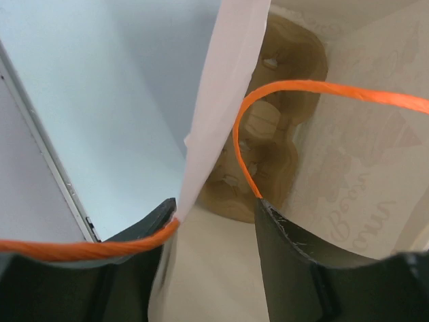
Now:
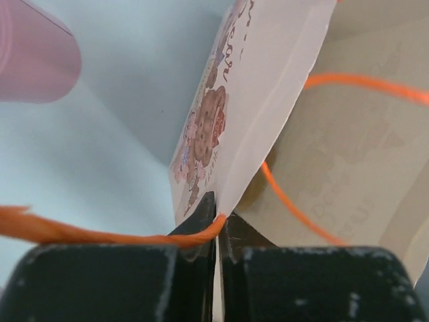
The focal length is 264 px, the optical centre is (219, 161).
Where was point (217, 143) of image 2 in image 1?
moved
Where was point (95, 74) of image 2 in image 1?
out of view
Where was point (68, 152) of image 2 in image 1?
[168, 25]
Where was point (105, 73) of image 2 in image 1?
out of view
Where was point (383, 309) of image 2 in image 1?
on the gripper
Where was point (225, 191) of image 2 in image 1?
moved
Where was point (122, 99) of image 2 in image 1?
out of view
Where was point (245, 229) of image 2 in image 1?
on the gripper
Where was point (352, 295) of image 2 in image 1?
on the gripper
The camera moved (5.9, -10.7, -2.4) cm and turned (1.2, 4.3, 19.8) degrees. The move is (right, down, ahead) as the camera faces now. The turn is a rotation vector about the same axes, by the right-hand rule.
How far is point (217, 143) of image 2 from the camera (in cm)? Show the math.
In image 1: it moved, so can't triangulate
Depth by eye ≈ 14.8 cm
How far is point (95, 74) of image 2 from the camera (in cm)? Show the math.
In image 1: out of view, so can't triangulate
Depth by eye ≈ 31.5 cm
